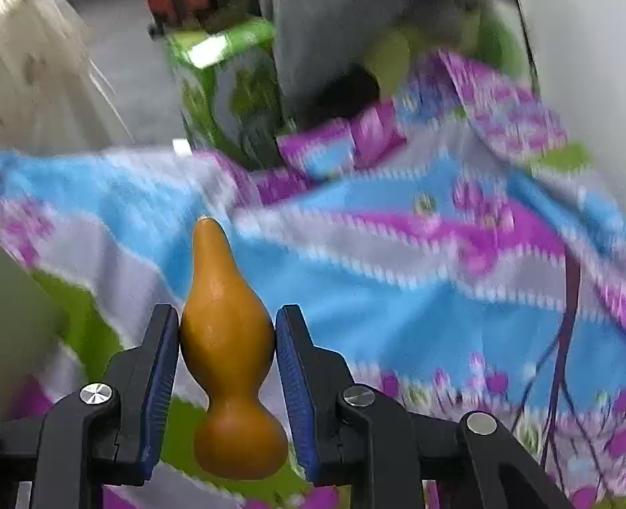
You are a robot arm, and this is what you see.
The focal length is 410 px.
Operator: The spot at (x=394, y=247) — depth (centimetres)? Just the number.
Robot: 31.1
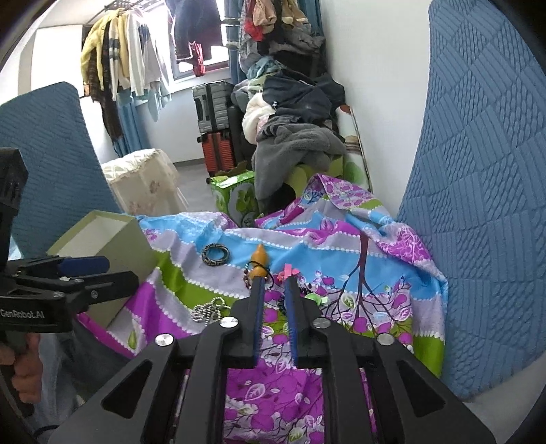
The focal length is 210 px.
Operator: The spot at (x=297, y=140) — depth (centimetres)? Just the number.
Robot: 57.9
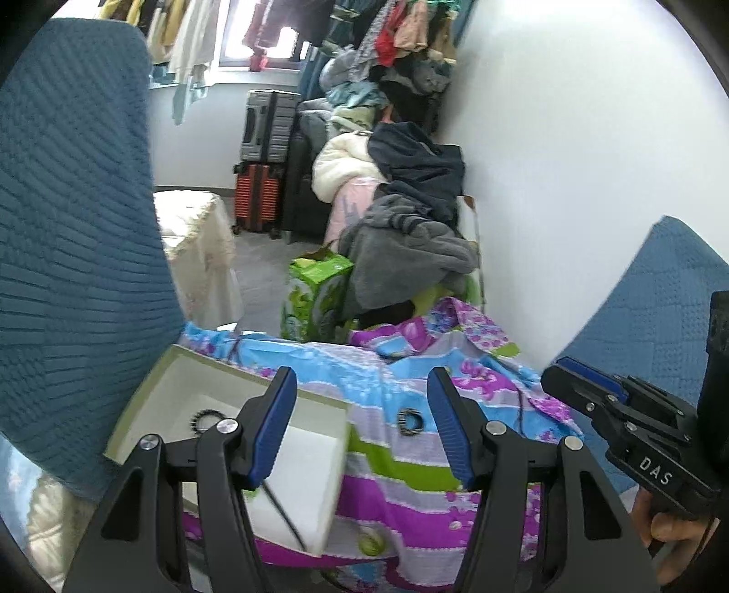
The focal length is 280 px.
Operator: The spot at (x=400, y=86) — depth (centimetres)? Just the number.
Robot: 109.5
